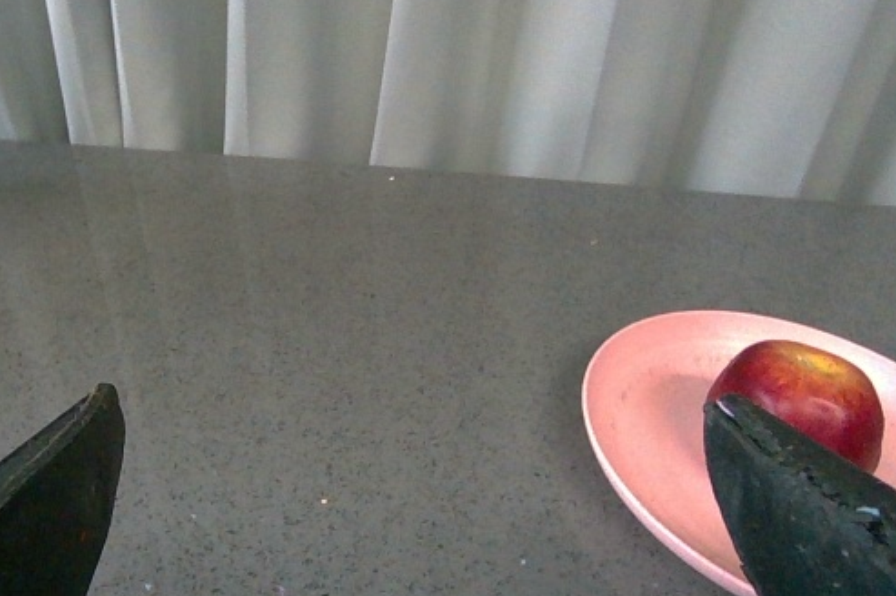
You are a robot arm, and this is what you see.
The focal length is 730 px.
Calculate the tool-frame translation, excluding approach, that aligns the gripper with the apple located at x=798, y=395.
Right: 21.9 cm, then down: 16.7 cm
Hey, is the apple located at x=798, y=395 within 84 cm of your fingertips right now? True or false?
True
